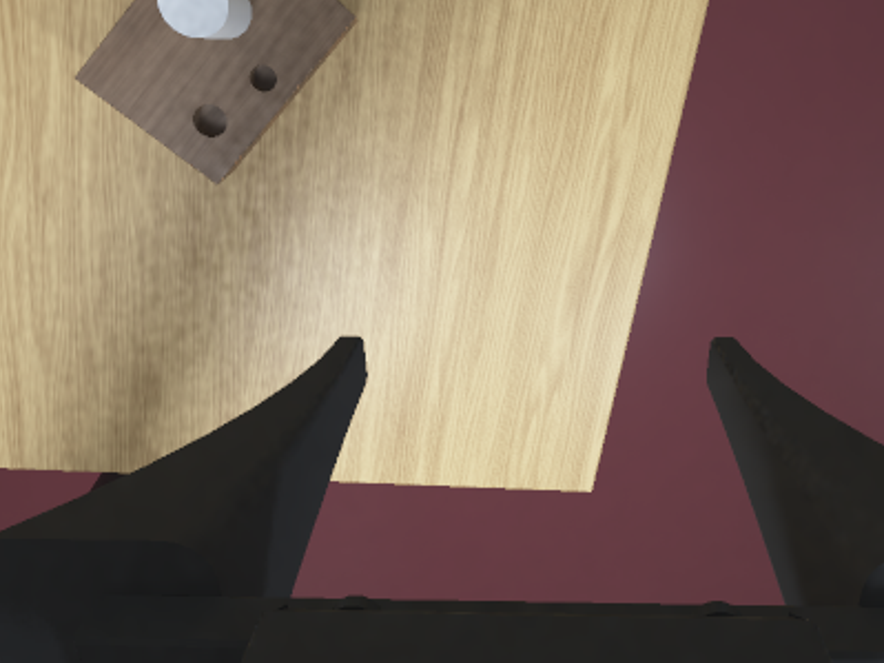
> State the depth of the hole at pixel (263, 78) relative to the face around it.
1.3 centimetres
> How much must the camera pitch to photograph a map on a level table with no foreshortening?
23 degrees
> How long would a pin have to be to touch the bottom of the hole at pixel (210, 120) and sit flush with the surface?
1.3 centimetres
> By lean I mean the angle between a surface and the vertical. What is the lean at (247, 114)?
90 degrees
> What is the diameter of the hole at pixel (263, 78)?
1.3 centimetres
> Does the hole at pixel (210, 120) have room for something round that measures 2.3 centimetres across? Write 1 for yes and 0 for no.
0
